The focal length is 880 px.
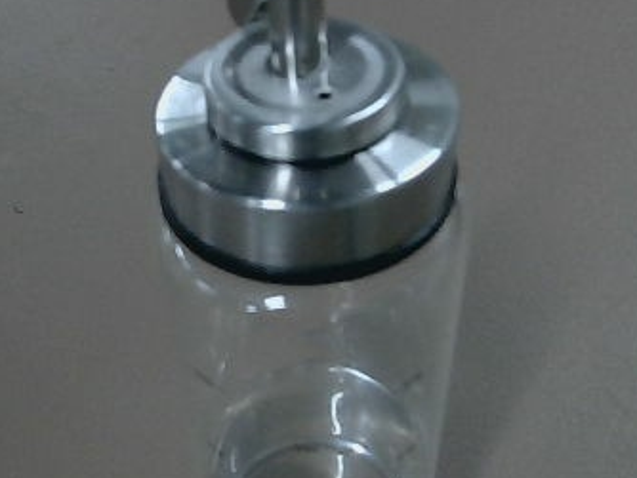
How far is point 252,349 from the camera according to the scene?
0.516 ft

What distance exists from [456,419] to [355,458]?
11.7 centimetres

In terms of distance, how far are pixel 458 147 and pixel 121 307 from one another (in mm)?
158

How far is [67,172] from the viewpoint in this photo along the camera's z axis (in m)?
0.38

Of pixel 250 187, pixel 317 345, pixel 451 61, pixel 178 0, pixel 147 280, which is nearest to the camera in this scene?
pixel 250 187

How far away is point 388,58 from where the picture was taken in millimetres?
143

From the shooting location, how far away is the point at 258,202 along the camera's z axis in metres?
0.13

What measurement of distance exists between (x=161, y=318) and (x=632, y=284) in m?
0.17

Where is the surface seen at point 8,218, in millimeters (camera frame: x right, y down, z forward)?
(-130, -9, 360)

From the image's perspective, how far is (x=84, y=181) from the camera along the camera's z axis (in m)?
0.37

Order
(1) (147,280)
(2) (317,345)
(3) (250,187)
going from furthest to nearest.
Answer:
(1) (147,280)
(2) (317,345)
(3) (250,187)

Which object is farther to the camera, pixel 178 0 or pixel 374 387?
pixel 178 0

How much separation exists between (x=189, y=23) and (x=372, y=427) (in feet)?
1.05

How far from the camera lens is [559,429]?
0.951 ft

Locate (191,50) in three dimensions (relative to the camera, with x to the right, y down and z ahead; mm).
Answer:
(-64, -95, 436)

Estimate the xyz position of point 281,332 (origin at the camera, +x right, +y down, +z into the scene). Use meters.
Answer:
(-0.007, 0.016, 0.153)

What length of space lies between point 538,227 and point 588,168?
4.1 cm

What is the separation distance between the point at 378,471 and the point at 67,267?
0.19 meters

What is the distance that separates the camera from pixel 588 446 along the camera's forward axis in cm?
28.6

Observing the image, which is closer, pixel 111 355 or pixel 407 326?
pixel 407 326

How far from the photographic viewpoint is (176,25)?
451 millimetres

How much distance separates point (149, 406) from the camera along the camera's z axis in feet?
0.98

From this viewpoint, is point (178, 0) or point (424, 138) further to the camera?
point (178, 0)
